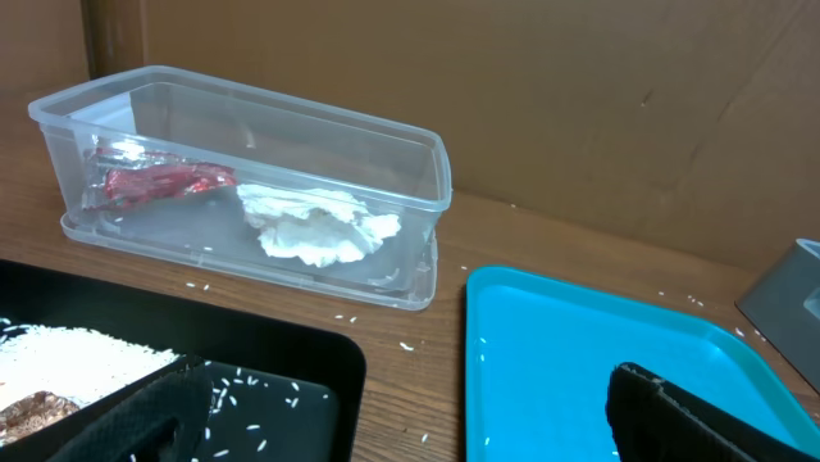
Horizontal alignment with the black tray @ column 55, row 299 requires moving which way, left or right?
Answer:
left
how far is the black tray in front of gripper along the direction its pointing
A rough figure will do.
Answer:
approx. 14 centimeters
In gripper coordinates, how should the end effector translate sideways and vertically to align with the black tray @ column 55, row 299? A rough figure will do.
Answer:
22 centimeters to the left and 8 centimeters down
